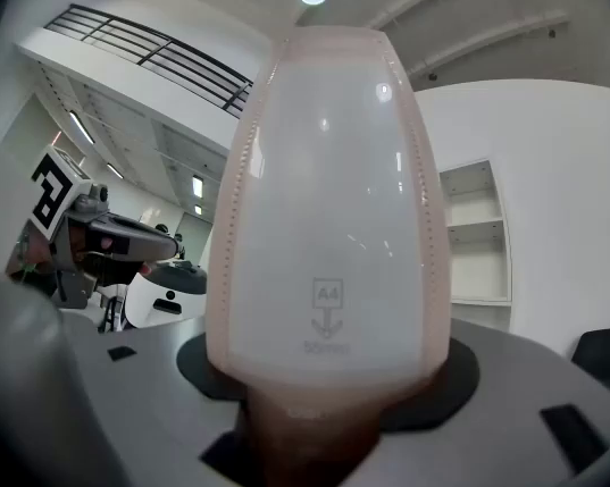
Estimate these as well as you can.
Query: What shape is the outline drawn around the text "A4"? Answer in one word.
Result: Square
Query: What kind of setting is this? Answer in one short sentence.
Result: It is an indoor room with white walls, a high ceiling and a railed upper level.
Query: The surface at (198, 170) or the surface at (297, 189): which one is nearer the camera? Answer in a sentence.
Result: In the depth comparison of the surface at (198, 170) and the surface at (297, 189), the closer one is the surface at (297, 189).
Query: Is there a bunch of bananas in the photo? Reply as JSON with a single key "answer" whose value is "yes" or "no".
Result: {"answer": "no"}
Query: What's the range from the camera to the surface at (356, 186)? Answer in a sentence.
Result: Relative to the camera, the surface at (356, 186) sits at a depth of 65 millimeters.
